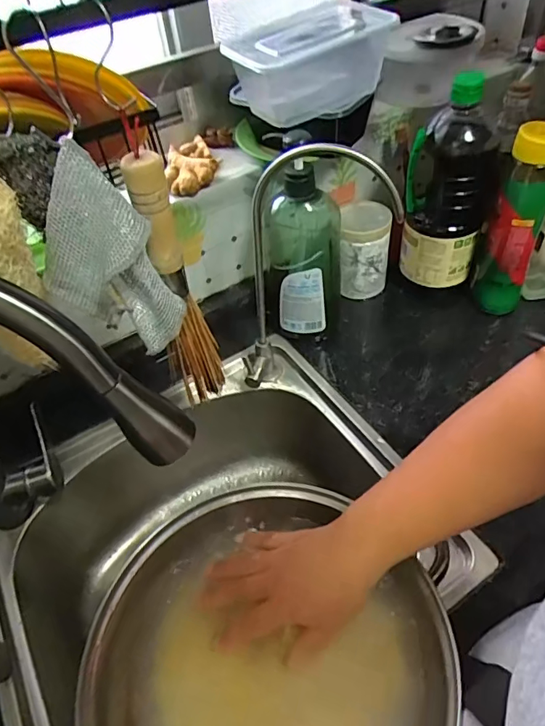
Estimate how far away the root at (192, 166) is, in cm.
61.7
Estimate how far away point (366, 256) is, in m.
0.70
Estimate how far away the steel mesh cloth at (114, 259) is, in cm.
37.0
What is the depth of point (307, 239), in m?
0.61
